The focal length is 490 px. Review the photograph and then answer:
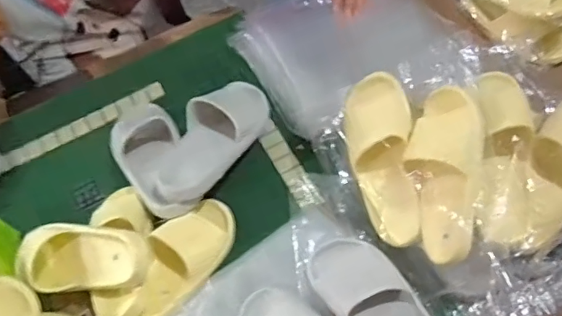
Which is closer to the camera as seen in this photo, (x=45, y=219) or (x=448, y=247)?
(x=448, y=247)

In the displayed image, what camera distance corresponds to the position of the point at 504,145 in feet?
1.99

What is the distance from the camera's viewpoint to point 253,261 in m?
0.74

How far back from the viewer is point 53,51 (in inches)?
50.32

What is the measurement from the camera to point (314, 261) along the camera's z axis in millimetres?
709

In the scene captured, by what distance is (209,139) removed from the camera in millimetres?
829

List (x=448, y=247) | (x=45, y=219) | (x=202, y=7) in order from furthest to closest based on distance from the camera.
(x=202, y=7) > (x=45, y=219) > (x=448, y=247)

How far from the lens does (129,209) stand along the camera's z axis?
2.660ft

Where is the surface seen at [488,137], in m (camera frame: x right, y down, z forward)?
(0.273, -0.028, 0.610)

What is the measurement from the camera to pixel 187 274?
742 millimetres

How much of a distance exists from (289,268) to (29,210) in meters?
0.51

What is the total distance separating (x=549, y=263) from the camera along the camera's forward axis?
61.8cm

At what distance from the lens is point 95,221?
80.4 centimetres

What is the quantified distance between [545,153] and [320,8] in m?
0.54

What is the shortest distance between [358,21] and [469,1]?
0.712ft

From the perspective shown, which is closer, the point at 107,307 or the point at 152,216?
the point at 107,307

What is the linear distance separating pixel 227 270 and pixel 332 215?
179 millimetres

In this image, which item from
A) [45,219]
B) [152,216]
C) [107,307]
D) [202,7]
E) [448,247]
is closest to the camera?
[448,247]

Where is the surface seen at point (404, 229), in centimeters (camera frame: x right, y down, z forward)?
(17.9, 10.3, 67.6)

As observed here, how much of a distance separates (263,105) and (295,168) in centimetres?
14.4

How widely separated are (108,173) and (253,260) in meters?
0.38

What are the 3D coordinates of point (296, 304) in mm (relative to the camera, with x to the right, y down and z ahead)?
(22, 208, 678)

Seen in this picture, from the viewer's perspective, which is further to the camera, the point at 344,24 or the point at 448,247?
the point at 344,24
